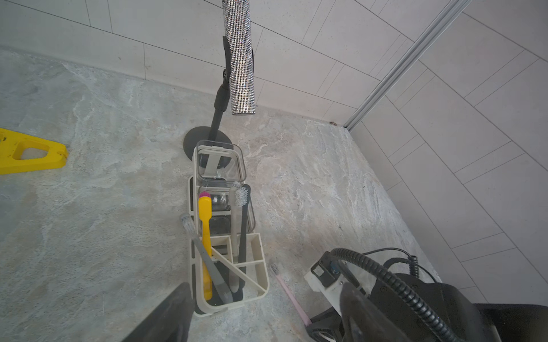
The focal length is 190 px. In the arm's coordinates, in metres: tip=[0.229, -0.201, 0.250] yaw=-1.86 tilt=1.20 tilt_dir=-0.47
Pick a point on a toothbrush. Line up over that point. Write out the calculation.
Toothbrush: pixel (289, 293)
Going straight down, the gripper lands at: (194, 327)
Gap right in the image ≈ 0.152 m
Gap up in the image ≈ 0.049 m
Image right, in the arm's axes = (cos(yaw), sin(yaw)) = (cos(-1.86), sin(-1.86)) = (-0.285, -0.958)
Image up, in the arm's axes = (-sin(yaw), cos(yaw)) = (0.958, -0.285)
Move = gap right × image right + gap up × image up = 0.152 × (-0.285, -0.958) + 0.049 × (0.958, -0.285) = (0.004, -0.160) m
New position = tip + move = (0.229, -0.201) + (0.004, -0.160) = (0.233, -0.361) m
Distance to move = √(0.004² + (-0.160)²) = 0.160 m
Already lined up (within 0.02 m)? 0.160 ≥ 0.02, so no
